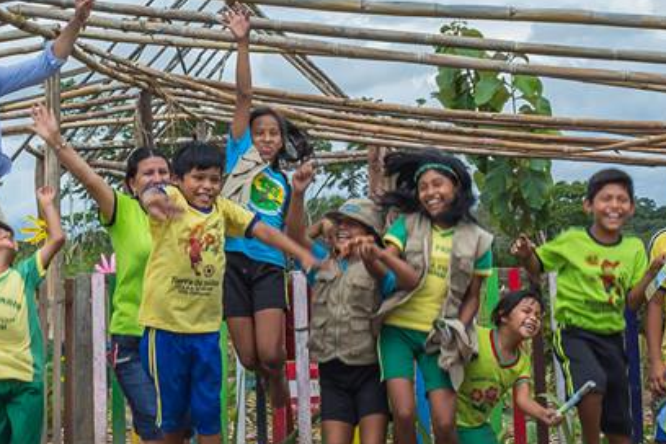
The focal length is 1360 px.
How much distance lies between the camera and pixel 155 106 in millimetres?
13224

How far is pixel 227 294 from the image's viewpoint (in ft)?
21.7

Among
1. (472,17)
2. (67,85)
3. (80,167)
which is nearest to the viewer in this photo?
(80,167)

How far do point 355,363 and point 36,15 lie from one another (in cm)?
333

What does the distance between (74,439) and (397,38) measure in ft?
9.50

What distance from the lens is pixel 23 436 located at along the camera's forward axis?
5.67 m

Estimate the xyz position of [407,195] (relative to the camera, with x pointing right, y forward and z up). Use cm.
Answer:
(31, 584, 11)

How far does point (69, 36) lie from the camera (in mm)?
6665

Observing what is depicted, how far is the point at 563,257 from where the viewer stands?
622 centimetres

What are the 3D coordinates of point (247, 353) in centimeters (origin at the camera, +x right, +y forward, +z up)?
(-43, 676, -65)

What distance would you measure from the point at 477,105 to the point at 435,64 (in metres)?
4.65

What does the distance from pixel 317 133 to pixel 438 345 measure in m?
6.16

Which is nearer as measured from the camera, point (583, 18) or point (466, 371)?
point (466, 371)

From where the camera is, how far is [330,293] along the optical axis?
574cm

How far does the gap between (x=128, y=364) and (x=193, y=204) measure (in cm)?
76

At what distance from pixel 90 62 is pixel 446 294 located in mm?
4365

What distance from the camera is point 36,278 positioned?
19.1ft

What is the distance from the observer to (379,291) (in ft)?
18.6

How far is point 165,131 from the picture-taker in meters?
14.7

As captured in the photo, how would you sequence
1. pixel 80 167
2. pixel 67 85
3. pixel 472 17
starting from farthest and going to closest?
1. pixel 67 85
2. pixel 472 17
3. pixel 80 167

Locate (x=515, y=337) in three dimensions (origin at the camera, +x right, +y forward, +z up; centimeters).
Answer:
(75, 574, -48)

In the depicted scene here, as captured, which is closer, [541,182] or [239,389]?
[239,389]

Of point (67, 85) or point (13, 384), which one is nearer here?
point (13, 384)
